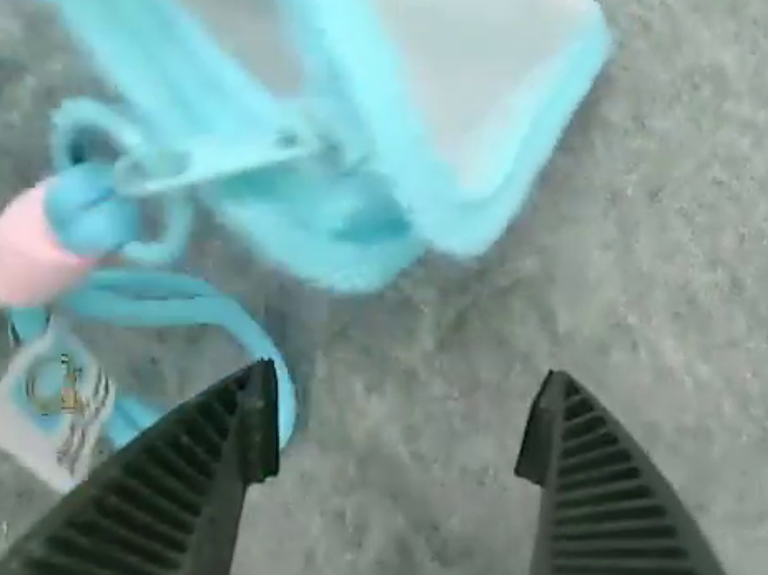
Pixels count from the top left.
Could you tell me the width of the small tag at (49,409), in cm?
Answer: 2.8
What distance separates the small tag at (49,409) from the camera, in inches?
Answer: 7.2
